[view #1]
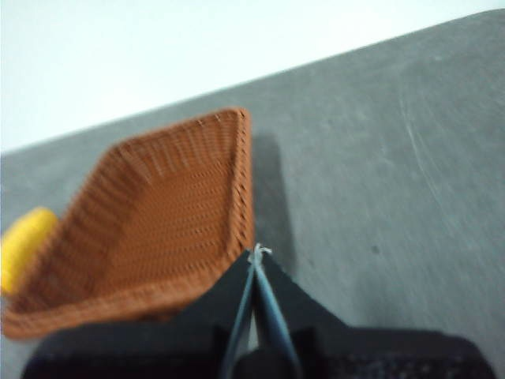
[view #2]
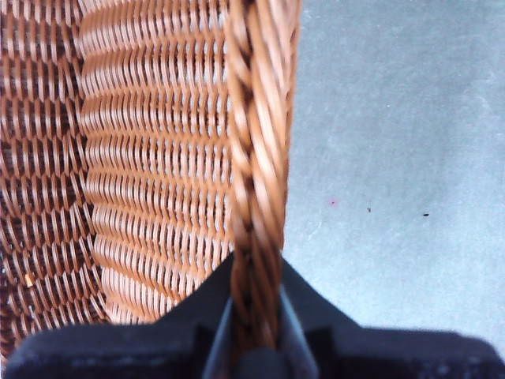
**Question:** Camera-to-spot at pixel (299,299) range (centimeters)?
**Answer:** ~9.2 cm

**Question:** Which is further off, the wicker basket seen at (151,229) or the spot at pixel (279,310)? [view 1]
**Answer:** The wicker basket seen at (151,229)

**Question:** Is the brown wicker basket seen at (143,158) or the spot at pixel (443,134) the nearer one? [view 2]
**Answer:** The brown wicker basket seen at (143,158)

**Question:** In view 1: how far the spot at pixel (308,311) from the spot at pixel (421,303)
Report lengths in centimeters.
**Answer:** ~18.8 cm

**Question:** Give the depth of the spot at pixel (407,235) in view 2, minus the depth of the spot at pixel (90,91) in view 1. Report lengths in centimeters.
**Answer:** -37.2 cm

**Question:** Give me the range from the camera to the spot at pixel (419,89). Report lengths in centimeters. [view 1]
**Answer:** ~48.3 cm

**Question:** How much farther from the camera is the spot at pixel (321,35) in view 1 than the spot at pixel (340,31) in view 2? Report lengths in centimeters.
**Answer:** 27.5 cm

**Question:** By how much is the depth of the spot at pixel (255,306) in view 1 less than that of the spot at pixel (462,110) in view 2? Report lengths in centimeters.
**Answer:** 24.4 cm

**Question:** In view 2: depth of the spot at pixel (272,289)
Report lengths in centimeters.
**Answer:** ~9.5 cm

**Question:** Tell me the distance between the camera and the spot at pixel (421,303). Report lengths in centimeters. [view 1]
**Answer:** ~23.9 cm

